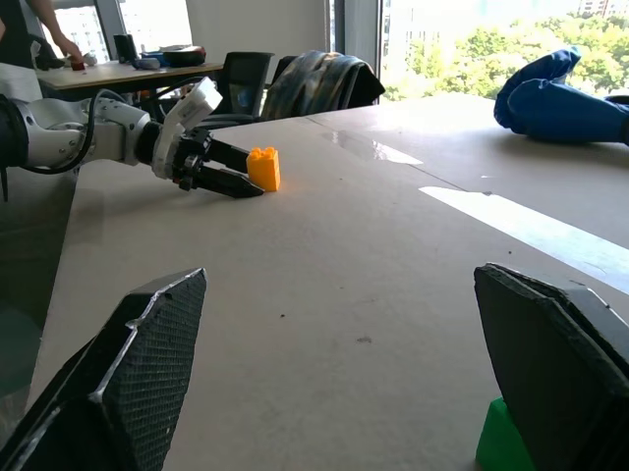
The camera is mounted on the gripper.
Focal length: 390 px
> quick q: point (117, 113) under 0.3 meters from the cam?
No
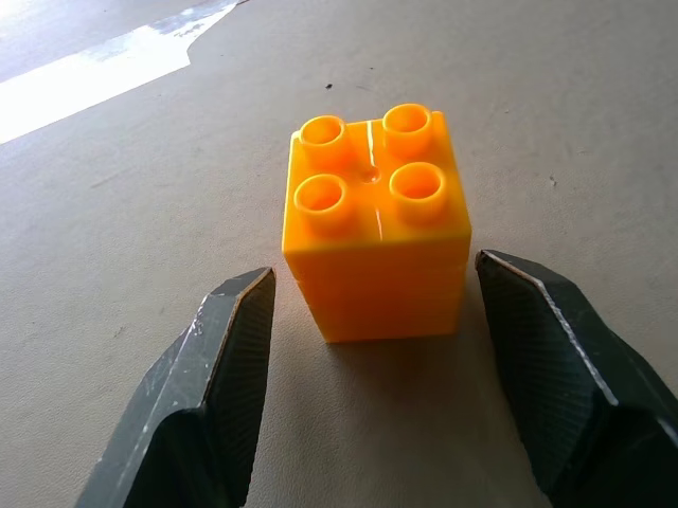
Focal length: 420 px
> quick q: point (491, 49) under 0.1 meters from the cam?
No
